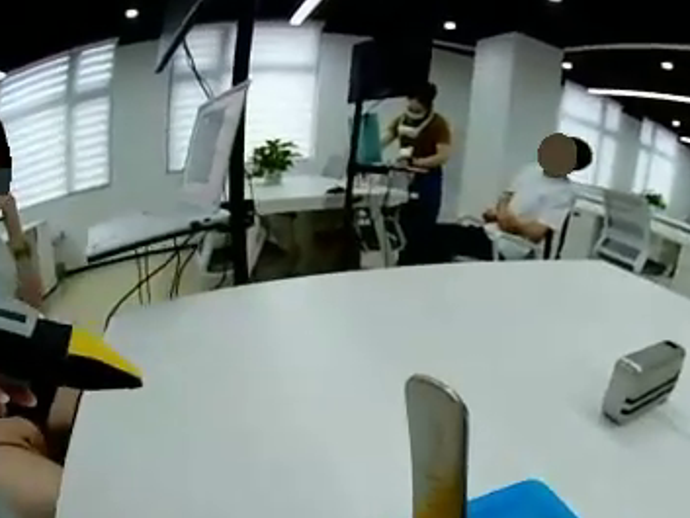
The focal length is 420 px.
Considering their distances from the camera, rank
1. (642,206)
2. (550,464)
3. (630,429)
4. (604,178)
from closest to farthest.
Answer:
(550,464) → (630,429) → (642,206) → (604,178)

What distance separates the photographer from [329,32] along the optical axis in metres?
3.955

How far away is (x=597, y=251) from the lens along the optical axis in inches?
98.59

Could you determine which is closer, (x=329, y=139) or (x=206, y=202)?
(x=206, y=202)

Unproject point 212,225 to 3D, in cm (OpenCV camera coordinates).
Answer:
(-23.5, -6.7, 70.9)

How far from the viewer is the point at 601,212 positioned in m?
2.528

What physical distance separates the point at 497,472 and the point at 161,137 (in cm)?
450.7

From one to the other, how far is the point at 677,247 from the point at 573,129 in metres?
2.786

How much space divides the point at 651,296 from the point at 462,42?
4.216 metres

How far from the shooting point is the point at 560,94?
11.385 ft

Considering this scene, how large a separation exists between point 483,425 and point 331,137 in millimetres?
4155

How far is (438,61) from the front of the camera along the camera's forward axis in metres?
4.124

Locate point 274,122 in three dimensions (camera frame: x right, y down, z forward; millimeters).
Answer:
(-756, -1415, 4050)

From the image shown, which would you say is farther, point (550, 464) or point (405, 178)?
point (405, 178)

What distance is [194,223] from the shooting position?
683 millimetres

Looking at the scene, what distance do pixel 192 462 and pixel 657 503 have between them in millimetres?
377

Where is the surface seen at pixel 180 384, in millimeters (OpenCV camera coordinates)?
(-177, 118, 397)

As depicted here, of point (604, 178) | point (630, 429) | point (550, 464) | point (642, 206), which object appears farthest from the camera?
point (604, 178)

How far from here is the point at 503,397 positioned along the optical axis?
366 mm

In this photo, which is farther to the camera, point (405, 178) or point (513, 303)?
point (405, 178)

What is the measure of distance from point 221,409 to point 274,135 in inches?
158.50

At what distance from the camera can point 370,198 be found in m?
2.159

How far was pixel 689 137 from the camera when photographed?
14.241 feet
